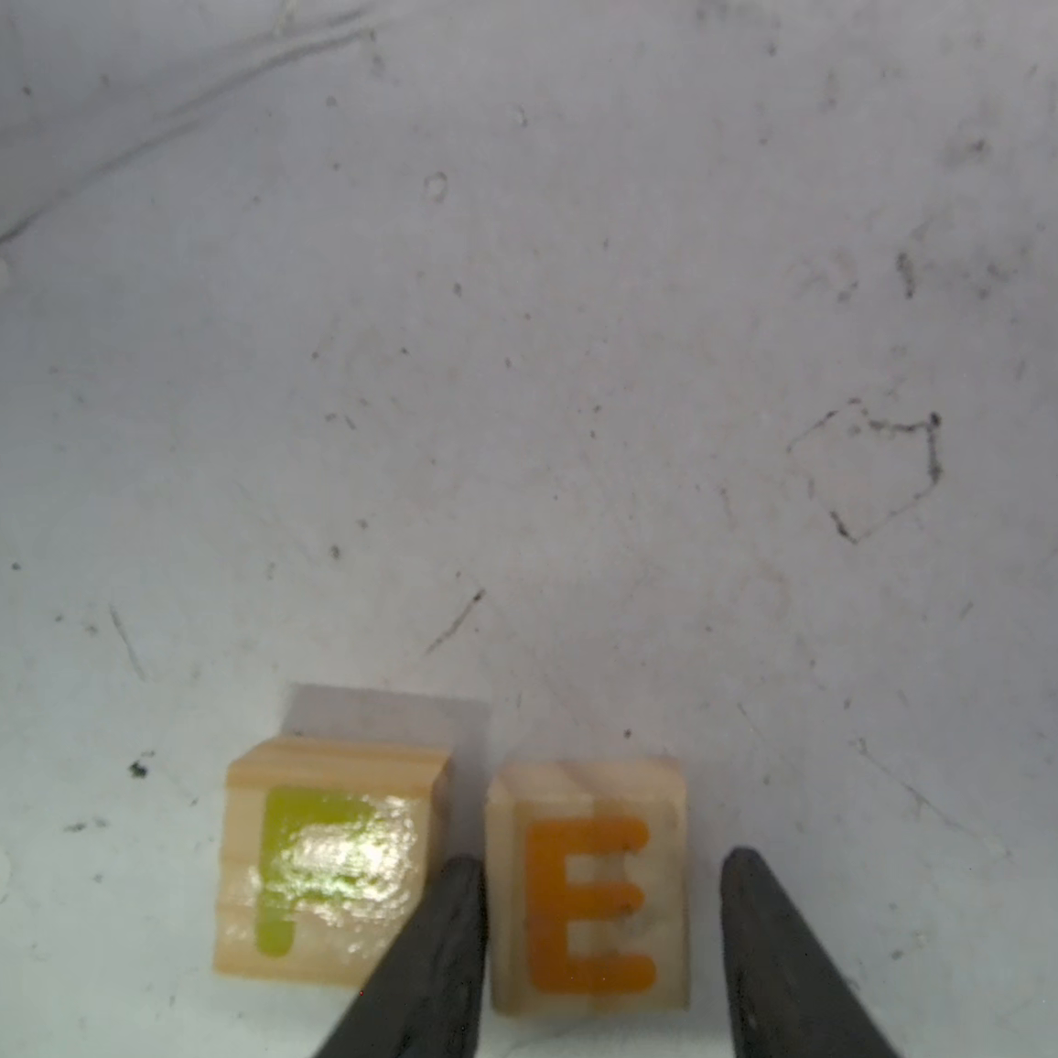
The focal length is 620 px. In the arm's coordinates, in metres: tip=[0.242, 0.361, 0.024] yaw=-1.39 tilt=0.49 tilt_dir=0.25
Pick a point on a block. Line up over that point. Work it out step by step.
Block: at (587, 825)
Spot straight below the gripper: (602, 891)
Offset right in the picture ≈ -0.002 m
Offset up in the picture ≈ 0.013 m
Picture right, in the arm's axes = (cos(yaw), sin(yaw)) = (cos(-1.39), sin(-1.39)) = (0.180, -0.984)
Picture up, in the arm's axes = (-sin(yaw), cos(yaw)) = (0.984, 0.180)
Move = offset right × picture right + offset up × picture up = -0.002 × (0.180, -0.984) + 0.013 × (0.984, 0.180) = (0.012, 0.004) m
Target = tip + move = (0.242, 0.361) + (0.012, 0.004) = (0.254, 0.365) m
Distance to move = √(0.012² + 0.004²) = 0.013 m
Lined up to begin with (within 0.02 m)? 0.013 < 0.02, so yes
